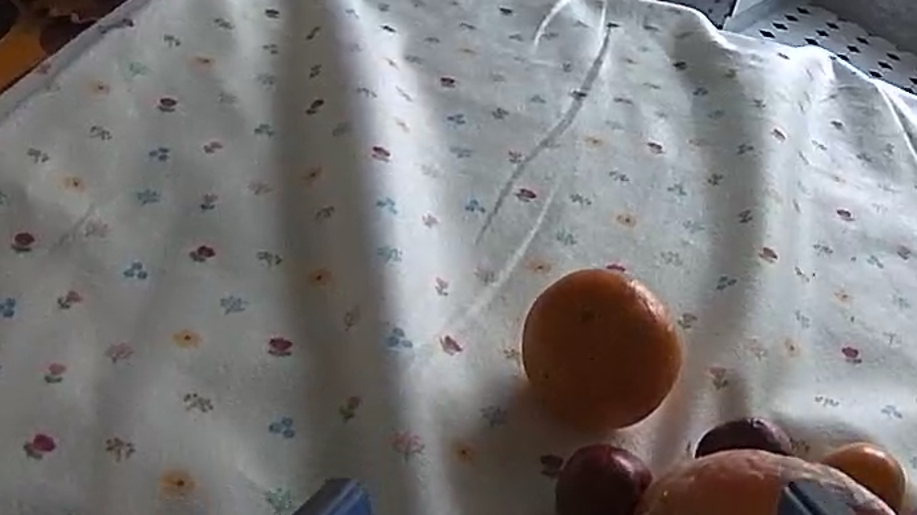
**If a grasp were aimed at the exact centre of this view, on which side of the gripper would the small brown round fruit at (600, 482) be, right or left?**
right

**Is the small brown round fruit at (600, 482) more likely than the small orange fruit at (600, 338) to fit entirely within the robot hand?**
yes

**A case fits the small brown round fruit at (600, 482) snugly. Would there be room to spare if the small orange fruit at (600, 338) were put in it instead?**
no

